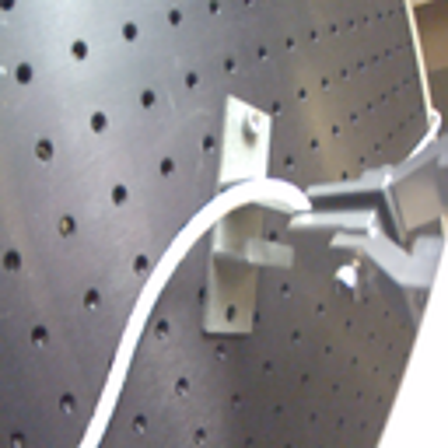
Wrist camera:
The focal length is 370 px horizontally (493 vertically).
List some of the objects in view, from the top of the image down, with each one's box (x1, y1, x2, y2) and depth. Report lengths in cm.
- metal bracket: [203, 98, 294, 336]; 18.0 cm
- silver screw: [245, 112, 262, 140]; 18.3 cm

